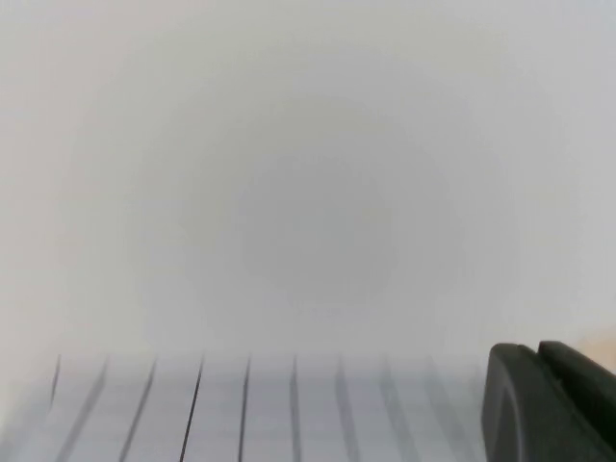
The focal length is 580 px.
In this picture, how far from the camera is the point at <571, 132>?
Somewhere near 52.6 centimetres.
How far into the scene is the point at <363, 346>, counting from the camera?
57.2 centimetres or so.
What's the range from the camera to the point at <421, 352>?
57.7 centimetres, roughly.
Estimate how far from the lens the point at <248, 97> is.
Its depth is about 49.2 centimetres.
